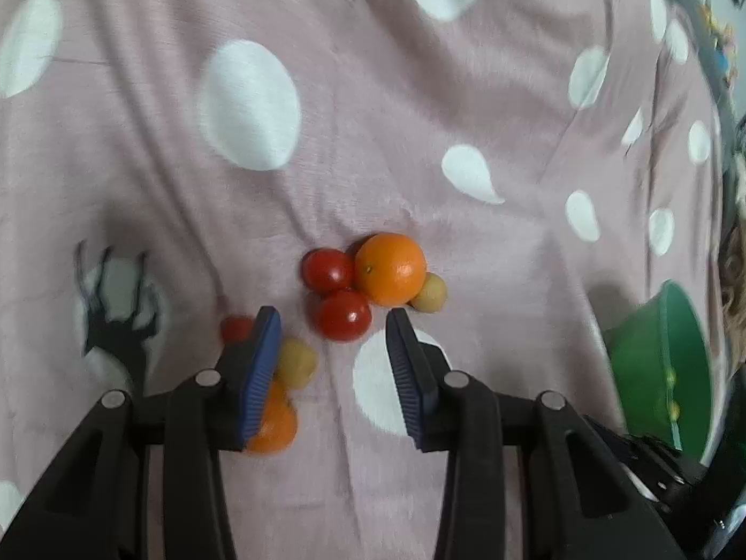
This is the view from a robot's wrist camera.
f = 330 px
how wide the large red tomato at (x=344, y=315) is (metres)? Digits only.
0.032
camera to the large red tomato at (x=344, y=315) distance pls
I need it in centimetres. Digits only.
17.7
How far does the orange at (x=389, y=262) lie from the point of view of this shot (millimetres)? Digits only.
185
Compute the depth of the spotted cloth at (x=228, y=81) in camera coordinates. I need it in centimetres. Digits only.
15.3
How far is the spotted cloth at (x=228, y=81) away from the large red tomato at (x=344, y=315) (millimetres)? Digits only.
141
